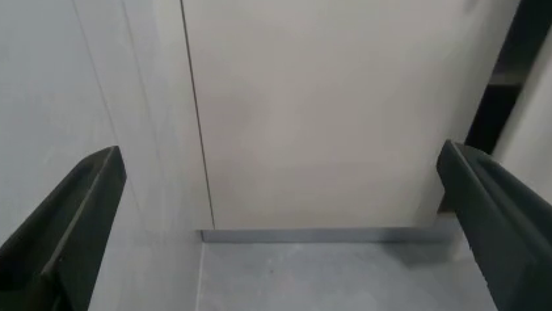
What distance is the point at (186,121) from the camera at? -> 612 mm
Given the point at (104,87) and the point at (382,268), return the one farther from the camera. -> the point at (382,268)
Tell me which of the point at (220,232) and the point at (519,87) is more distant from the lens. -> the point at (220,232)
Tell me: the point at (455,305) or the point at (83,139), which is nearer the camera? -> the point at (83,139)
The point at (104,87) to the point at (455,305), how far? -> 745 mm
